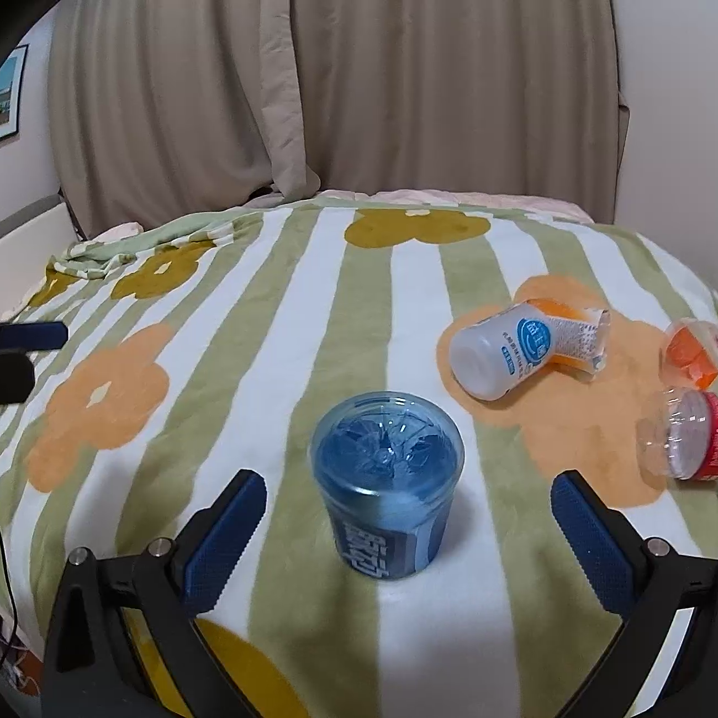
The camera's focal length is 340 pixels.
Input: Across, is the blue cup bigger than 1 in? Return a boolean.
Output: true
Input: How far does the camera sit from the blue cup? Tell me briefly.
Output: Around 5 in.
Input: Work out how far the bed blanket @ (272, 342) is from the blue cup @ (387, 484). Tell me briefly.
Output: I'd say 10 in.
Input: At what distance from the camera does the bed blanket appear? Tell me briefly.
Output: I'd say 12 in.
